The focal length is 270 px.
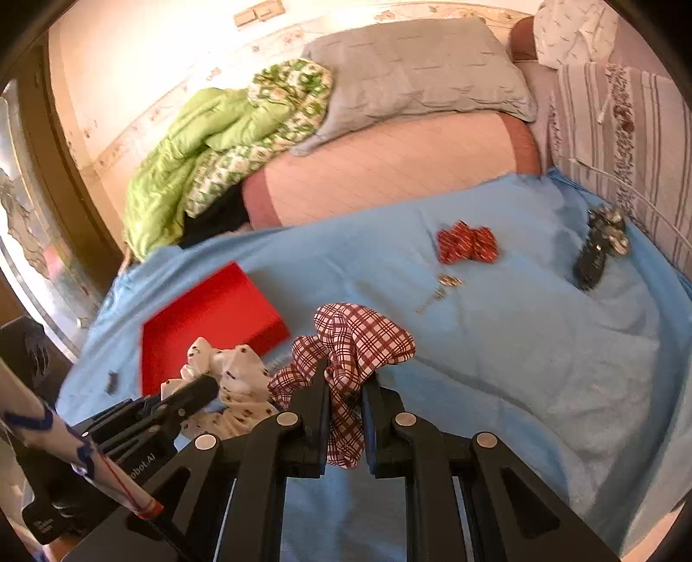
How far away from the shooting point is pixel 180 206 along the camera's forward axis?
0.670m

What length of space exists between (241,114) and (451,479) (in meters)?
0.792

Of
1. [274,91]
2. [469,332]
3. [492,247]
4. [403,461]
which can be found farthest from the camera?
[274,91]

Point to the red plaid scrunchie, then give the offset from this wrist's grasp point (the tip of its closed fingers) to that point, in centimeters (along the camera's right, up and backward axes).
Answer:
(358,337), offset (0.7, 1.8, 0.5)

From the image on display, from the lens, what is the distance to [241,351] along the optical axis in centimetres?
16.5

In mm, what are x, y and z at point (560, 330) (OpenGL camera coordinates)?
(240, -35, -216)

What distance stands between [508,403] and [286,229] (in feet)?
1.951

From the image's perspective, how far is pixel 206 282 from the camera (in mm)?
464

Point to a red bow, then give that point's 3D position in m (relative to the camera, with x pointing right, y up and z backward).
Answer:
[467,246], at (0.171, 0.070, -0.326)

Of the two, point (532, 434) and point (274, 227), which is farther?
point (274, 227)

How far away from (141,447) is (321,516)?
153mm

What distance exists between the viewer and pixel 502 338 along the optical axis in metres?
0.242

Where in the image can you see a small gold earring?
[440,289]

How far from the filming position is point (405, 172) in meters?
0.553

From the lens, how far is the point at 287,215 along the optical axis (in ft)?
2.076

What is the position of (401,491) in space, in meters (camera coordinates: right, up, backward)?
(0.048, -0.153, -0.166)

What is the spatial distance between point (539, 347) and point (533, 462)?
122 mm

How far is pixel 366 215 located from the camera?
0.552 metres

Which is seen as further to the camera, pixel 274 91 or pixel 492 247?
pixel 274 91

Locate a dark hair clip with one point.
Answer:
(595, 255)

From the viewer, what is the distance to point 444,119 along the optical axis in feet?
1.634
